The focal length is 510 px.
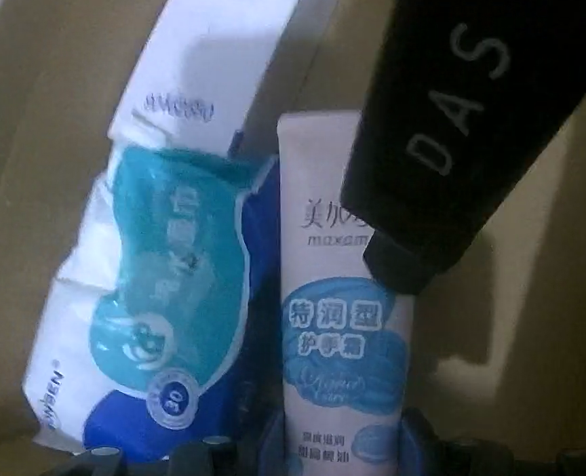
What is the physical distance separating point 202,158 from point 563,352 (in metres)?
0.138

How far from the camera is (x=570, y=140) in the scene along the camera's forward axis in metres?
0.169

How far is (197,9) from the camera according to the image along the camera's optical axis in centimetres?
17.2

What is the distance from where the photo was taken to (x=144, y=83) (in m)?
0.173

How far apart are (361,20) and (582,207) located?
11.1cm

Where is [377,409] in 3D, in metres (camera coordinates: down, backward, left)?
(0.043, -0.125, -0.021)

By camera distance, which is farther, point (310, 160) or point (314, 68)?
point (314, 68)

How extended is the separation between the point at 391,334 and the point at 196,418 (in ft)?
0.208

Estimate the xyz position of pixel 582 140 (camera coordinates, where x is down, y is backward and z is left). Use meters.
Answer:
(-0.040, -0.168, -0.104)

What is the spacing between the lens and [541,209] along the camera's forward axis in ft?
0.555

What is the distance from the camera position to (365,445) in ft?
0.407

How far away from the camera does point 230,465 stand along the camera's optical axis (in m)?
0.105

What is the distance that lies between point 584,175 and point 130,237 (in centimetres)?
15.6

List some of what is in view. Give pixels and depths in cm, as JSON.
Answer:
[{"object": "cardboard box", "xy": [579, 294], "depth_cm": 16.4}, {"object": "tissue pack", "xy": [152, 316], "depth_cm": 15.1}, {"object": "hand cream tube", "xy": [338, 341], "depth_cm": 12.5}]

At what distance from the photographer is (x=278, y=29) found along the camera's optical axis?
159 mm

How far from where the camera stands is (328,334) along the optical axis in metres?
0.126

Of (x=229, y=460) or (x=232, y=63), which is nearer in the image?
(x=229, y=460)
